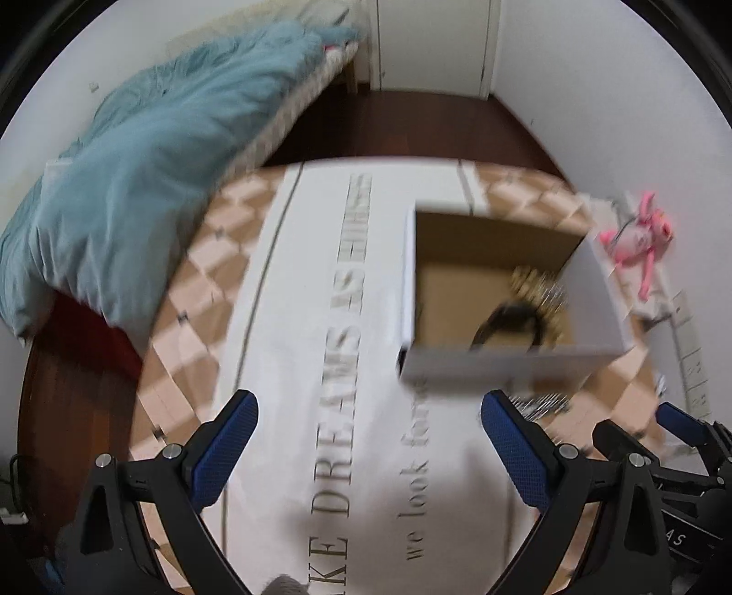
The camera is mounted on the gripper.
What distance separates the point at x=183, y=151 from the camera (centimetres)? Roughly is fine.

27 cm

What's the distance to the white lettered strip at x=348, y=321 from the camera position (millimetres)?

244 mm

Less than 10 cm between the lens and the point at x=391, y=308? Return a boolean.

false

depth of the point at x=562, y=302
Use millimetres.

239 mm

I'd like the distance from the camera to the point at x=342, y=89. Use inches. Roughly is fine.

65 in

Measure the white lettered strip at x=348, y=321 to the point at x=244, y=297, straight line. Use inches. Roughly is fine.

4 in

